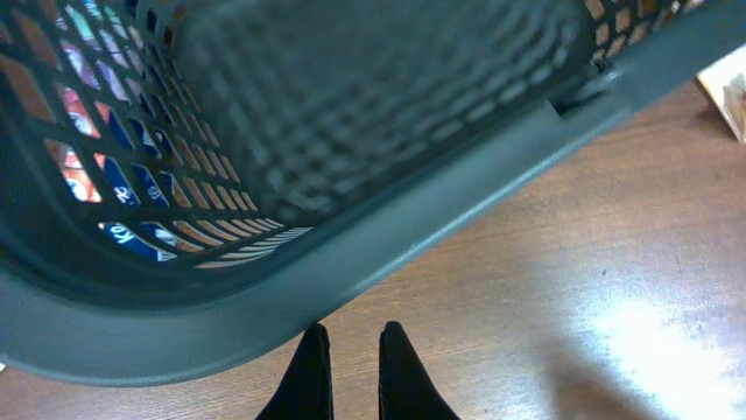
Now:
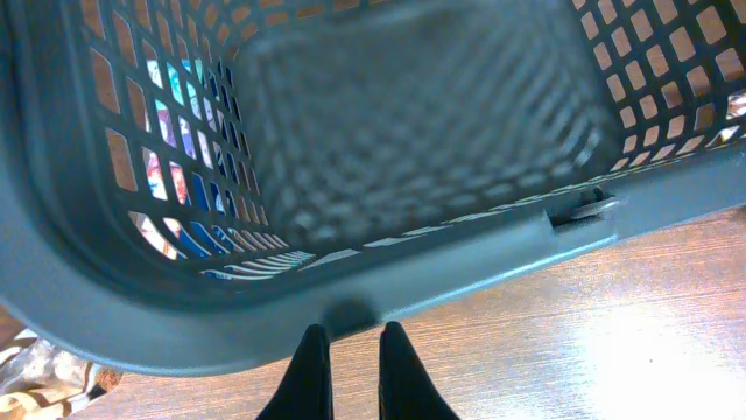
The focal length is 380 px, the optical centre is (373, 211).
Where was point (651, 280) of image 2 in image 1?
[604, 193]
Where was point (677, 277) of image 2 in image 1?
[631, 188]
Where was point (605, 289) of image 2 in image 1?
[557, 205]
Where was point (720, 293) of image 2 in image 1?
[675, 202]
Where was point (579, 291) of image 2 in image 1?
[531, 208]
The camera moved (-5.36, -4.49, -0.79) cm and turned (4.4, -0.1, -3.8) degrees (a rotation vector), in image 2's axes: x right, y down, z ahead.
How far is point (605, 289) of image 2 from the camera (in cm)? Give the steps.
In image 1: (557, 205)
Lens distortion: small
Without the rotation = (557, 205) rotated by (-4.4, 0.1, 3.8) degrees = (557, 246)
Parallax in x = 557 - 605 = -48 px
Pixels from centre = 557 - 373 = 184 px
Depth = (focal length * move right - pixels from centre * move ahead) / parallax = (380 * (-5.36) - 184 * (-0.79)) / (-48) = (-2036.8 - (-145.36)) / (-48) = -1891.44 / (-48) = 39.4 cm
